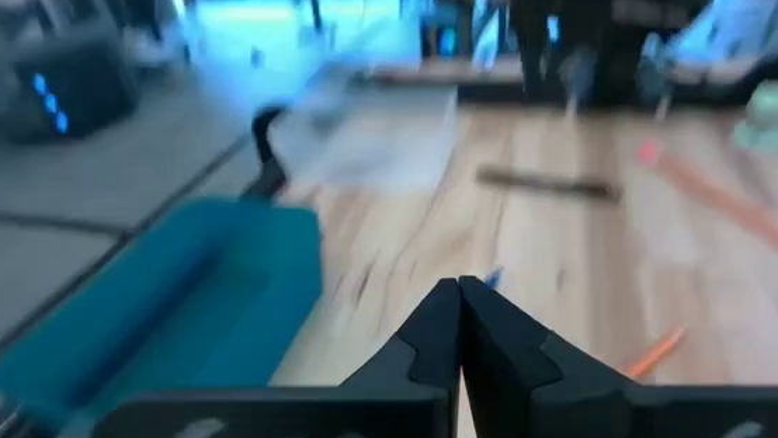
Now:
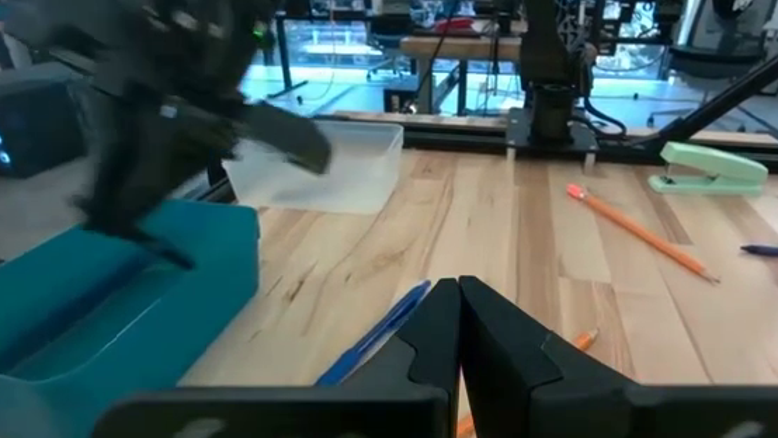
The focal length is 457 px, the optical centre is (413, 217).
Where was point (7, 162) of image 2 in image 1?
[64, 128]
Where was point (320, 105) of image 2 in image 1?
[354, 43]
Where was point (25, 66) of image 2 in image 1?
[65, 27]
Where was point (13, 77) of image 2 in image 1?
[55, 40]
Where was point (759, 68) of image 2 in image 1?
out of view
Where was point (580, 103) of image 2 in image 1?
[649, 41]
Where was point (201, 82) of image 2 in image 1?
moved
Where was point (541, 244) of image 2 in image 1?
[615, 220]
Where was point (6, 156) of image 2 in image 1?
[63, 122]
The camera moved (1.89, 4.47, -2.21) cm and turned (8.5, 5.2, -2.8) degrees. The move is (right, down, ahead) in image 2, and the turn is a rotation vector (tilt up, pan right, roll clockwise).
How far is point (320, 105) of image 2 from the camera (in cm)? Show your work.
Match in image 1: (354, 43)
Lens distortion: small
With the camera's turn undone = (354, 43) rotated by (-8.5, -5.2, 2.8) degrees = (322, 112)
Shift in y = 112 - 105 = 7 px, too small to triangulate
Depth ≈ 339.6 cm
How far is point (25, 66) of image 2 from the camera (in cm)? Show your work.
Match in image 1: (65, 27)
Lens distortion: small
With the camera's turn undone = (65, 27) rotated by (-8.5, -5.2, 2.8) degrees = (25, 74)
Shift in y = 74 - 66 = 8 px, too small to triangulate
Depth ≈ 271.9 cm
